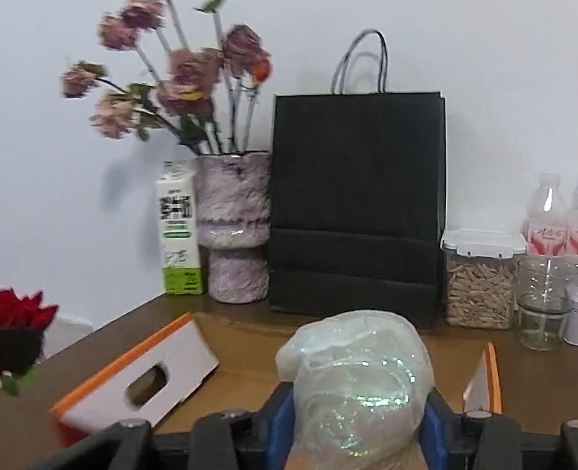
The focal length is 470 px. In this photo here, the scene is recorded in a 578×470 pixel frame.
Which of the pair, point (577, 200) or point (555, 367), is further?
point (577, 200)

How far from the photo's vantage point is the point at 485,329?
1.998 ft

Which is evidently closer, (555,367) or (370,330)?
(370,330)

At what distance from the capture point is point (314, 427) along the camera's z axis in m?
0.116

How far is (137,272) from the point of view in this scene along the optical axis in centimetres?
99.0

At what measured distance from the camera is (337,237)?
0.670 metres

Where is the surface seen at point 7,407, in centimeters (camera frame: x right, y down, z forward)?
(-33.9, 18.7, 44.6)

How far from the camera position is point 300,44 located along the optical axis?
29.37 inches

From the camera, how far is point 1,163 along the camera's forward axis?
3.785ft

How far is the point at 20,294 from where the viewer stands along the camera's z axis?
1.217m

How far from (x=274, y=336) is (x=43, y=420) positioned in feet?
0.905

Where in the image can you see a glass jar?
(543, 301)

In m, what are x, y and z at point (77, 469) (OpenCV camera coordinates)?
(-0.043, 0.043, 0.075)

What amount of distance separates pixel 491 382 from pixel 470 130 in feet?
1.470

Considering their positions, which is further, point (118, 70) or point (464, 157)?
point (118, 70)

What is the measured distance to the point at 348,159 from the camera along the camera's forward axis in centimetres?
64.8

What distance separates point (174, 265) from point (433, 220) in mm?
454

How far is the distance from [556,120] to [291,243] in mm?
449
